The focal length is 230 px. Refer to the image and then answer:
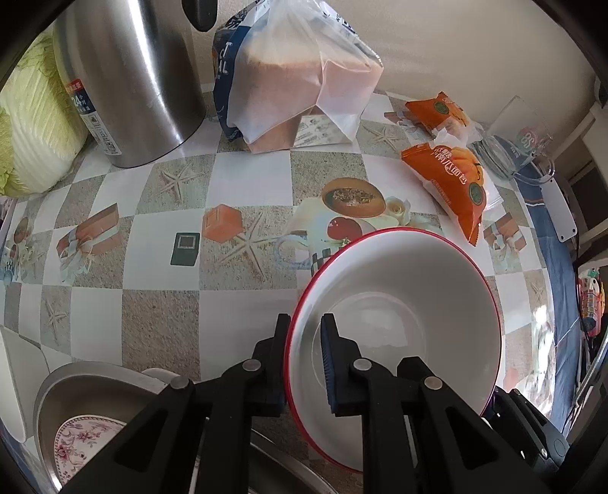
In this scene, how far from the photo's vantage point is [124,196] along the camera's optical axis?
0.16m

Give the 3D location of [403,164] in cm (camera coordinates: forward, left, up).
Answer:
(20.4, -10.1, 9.7)

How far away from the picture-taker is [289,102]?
0.13 meters

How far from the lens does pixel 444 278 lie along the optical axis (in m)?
0.12

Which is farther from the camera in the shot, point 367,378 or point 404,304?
point 404,304

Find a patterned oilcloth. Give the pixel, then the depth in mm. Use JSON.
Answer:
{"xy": [159, 266], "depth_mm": 147}

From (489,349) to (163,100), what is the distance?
0.29 m

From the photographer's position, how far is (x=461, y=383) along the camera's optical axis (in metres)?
0.10

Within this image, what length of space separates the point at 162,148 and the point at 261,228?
13.4 centimetres

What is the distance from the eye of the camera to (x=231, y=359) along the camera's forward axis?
135 millimetres

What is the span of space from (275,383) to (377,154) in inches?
8.37

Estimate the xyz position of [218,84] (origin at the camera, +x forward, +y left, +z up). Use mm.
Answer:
(122, 60, 125)

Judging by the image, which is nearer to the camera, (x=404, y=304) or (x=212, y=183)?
(x=404, y=304)

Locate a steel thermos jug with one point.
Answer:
(129, 76)

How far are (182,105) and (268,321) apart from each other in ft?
0.67

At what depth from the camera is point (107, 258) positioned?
14.2 cm

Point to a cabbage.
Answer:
[34, 125]

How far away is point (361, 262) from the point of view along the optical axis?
0.11 metres

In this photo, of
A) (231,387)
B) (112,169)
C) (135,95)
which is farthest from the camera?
(112,169)

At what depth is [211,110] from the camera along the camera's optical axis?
0.680 feet
